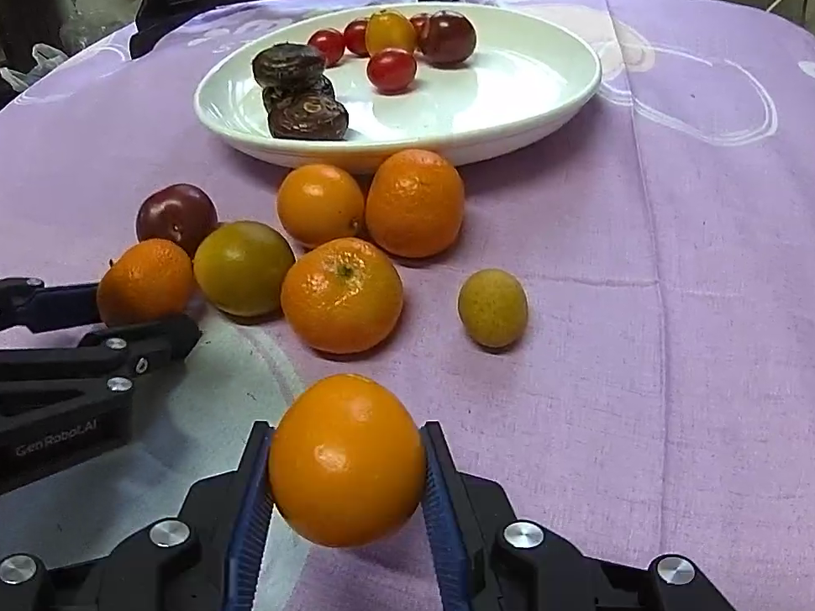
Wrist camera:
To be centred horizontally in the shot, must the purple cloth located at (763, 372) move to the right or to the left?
Left
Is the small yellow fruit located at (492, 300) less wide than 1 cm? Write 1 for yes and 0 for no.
0
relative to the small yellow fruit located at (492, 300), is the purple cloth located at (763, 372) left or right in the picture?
Right
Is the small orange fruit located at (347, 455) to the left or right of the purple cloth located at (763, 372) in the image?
Left
